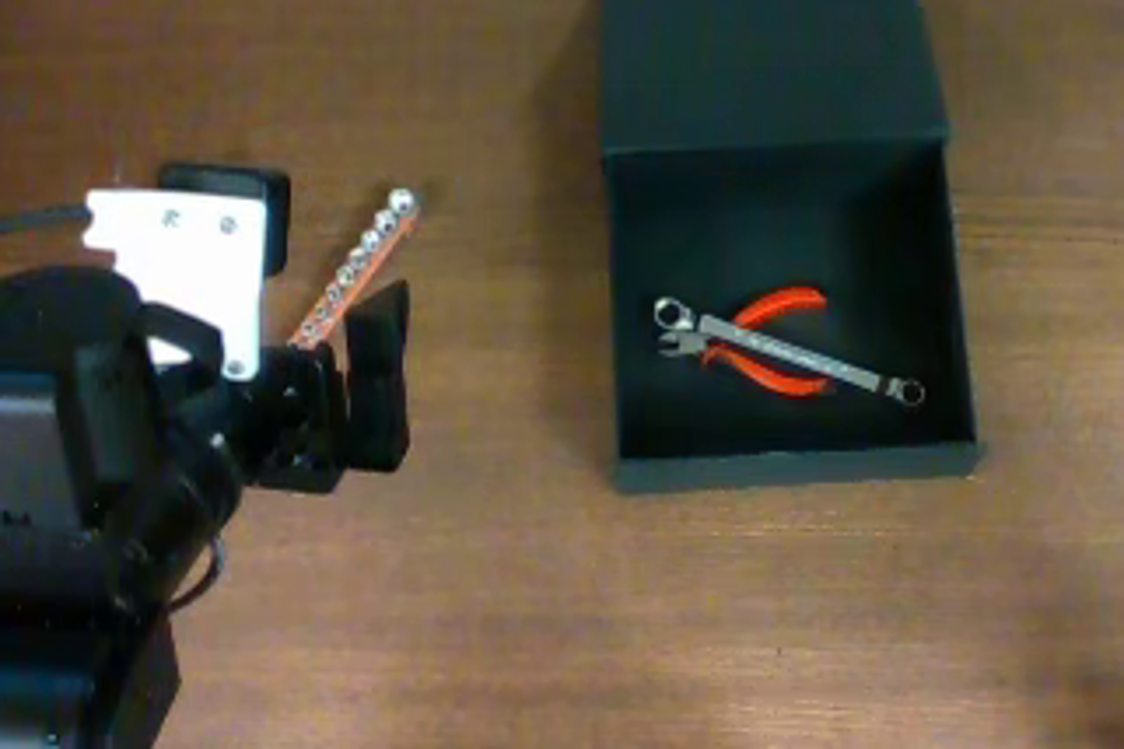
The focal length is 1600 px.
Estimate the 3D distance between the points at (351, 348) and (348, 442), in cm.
4.1
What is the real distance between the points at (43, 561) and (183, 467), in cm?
7.1
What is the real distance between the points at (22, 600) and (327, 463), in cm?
13.7
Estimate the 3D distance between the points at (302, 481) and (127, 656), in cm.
14.9
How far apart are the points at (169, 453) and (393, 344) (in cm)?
9.6
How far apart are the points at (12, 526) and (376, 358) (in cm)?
16.4
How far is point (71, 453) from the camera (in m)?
0.478
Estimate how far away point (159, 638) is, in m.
0.492
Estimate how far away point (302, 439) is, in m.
0.609
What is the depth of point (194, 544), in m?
0.549
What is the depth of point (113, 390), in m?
0.492
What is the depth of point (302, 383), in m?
0.597
